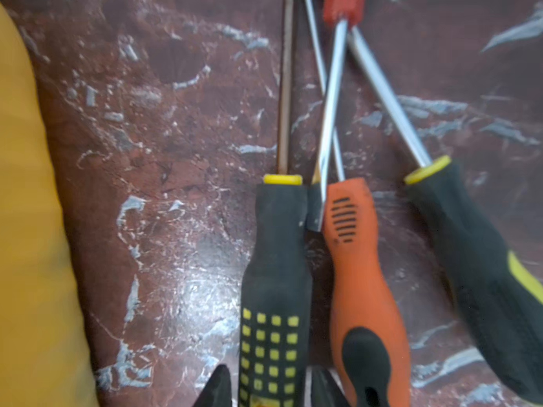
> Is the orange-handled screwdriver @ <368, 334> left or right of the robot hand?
right
